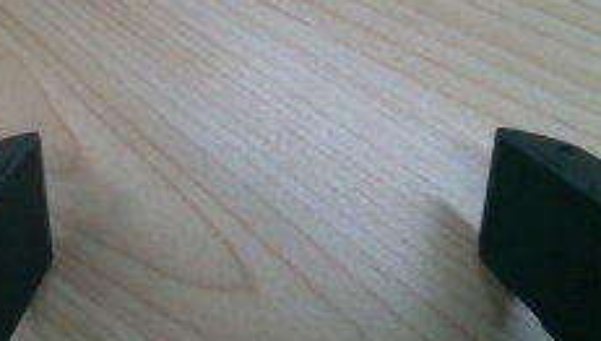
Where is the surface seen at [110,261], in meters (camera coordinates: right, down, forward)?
(-0.034, 0.016, 0.098)

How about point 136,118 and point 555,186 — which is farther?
point 136,118

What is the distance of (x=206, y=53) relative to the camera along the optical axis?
11.9 cm

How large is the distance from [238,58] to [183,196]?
1.32 inches

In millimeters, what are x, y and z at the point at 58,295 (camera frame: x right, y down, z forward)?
(-41, 22, 94)

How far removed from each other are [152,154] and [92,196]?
0.014 meters

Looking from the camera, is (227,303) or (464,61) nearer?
(227,303)

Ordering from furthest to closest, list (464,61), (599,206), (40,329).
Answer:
(464,61) → (40,329) → (599,206)

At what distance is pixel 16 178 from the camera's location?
0.234ft

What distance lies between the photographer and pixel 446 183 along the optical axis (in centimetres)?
11.3

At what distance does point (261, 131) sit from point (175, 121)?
17 mm

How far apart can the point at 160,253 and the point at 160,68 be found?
4.0 cm

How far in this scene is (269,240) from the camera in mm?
103

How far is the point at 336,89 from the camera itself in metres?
0.119

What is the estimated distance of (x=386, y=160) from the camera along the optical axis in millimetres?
114

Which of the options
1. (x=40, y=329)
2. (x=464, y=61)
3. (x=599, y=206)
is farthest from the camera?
(x=464, y=61)

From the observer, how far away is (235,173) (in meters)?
0.108

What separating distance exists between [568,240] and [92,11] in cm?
10.1

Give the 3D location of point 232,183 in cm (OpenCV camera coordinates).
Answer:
(-1.3, 0.2, 10.7)

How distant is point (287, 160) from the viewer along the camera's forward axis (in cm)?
11.1

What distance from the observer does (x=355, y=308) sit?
3.93 inches

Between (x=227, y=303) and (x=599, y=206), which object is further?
(x=227, y=303)

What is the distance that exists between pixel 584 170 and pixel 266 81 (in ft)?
0.203
